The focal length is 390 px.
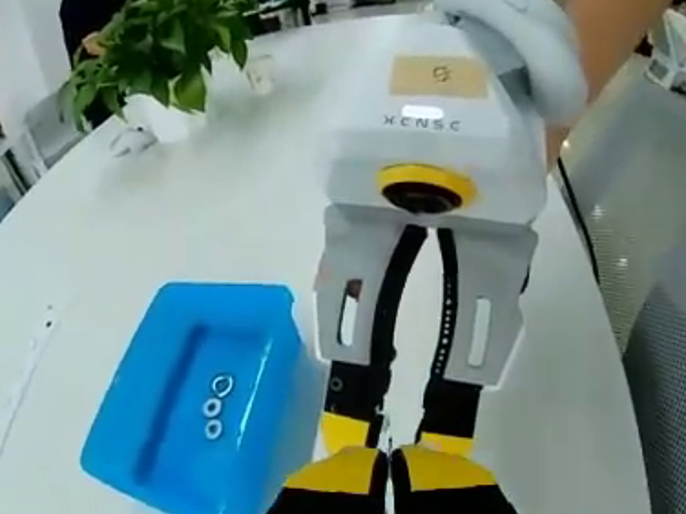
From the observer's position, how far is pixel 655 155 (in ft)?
0.858

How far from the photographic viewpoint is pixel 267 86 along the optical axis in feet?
2.561

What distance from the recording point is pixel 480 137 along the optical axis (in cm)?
8.4

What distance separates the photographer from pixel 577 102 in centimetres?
9.1

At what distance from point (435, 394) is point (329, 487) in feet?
0.220

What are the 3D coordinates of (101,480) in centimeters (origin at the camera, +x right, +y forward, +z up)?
(-15.5, 17.4, -13.3)

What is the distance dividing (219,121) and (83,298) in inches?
17.88

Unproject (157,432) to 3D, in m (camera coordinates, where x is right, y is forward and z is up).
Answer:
(-0.146, 0.248, -0.131)

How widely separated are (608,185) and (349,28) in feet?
4.248

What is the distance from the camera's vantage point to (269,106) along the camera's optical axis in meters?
0.711

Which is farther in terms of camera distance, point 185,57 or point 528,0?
point 185,57

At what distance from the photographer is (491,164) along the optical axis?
0.088 meters

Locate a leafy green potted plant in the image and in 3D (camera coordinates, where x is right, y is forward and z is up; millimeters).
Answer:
[161,35], at (-290, 478, 342)

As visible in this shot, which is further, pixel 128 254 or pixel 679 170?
pixel 128 254

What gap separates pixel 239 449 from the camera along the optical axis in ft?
0.622

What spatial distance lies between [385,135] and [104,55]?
2.244 ft

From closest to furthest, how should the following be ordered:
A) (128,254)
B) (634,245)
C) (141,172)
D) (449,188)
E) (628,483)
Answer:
(449,188) → (628,483) → (634,245) → (128,254) → (141,172)

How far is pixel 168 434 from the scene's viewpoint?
0.247 metres
